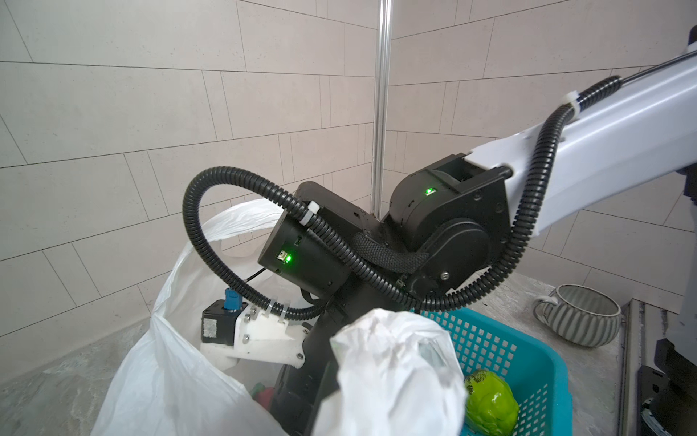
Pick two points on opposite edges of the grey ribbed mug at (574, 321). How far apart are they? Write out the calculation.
Actual size ≈ 10.9 cm
Edge pixels: (567, 340), (587, 287)
Size in the image = √((587 − 567)² + (340 − 287)²) = 57 px
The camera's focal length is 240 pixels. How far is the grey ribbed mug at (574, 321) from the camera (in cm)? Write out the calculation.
Depth = focal length × actual size ÷ size in the image = 240 × 10.9 ÷ 57 = 45.9 cm
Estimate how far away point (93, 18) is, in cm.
38.9
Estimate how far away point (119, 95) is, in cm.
43.3
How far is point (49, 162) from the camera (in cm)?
40.4
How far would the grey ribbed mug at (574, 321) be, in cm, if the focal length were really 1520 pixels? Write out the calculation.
Depth = focal length × actual size ÷ size in the image = 1520 × 10.9 ÷ 57 = 290.7 cm
